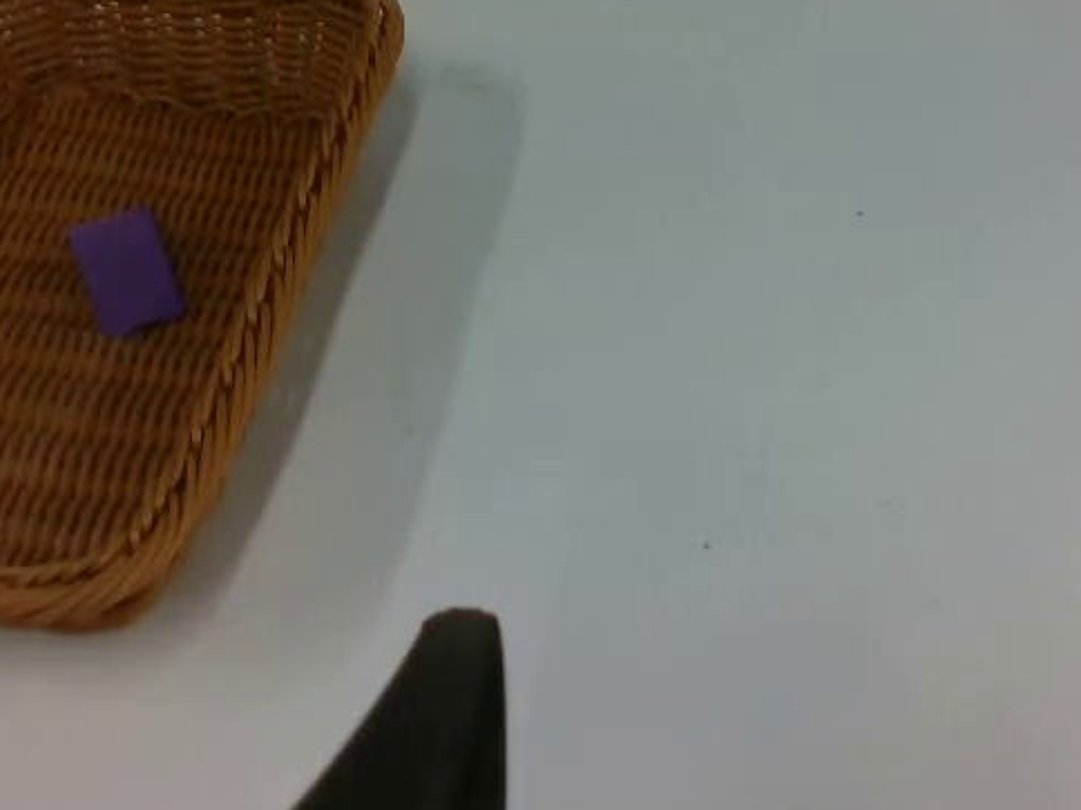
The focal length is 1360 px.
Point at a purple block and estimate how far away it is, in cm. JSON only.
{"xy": [121, 255], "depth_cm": 50.1}
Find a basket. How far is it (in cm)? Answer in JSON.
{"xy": [61, 85], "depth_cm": 59.2}
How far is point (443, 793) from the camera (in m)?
0.083
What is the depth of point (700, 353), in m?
0.498
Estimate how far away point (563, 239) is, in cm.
53.9
